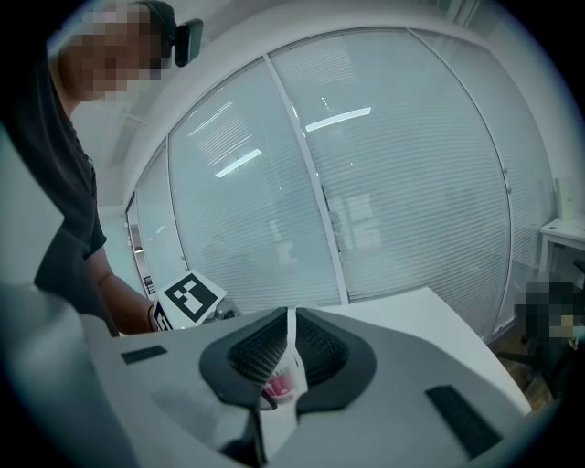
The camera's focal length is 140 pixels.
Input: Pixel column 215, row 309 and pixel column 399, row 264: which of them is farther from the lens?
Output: pixel column 399, row 264
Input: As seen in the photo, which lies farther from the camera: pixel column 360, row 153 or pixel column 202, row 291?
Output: pixel column 360, row 153
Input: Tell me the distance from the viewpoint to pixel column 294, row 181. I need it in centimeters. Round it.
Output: roughly 60 cm
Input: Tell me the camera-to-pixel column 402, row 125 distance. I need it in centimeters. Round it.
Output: roughly 41 cm
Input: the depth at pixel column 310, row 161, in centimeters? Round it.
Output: roughly 55 cm
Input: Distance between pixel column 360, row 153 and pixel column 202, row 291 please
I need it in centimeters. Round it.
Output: roughly 68 cm
